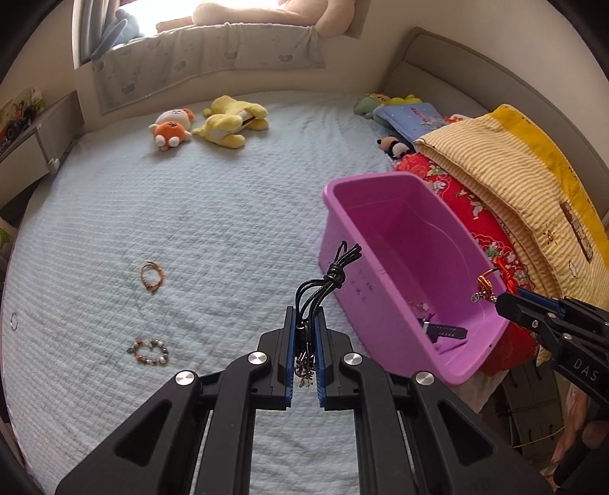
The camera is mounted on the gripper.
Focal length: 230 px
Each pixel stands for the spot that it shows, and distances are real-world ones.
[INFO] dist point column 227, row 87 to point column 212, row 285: 1011 mm.
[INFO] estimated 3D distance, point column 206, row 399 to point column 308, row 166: 690 mm.
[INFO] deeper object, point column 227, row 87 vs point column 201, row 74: Point column 227, row 87.
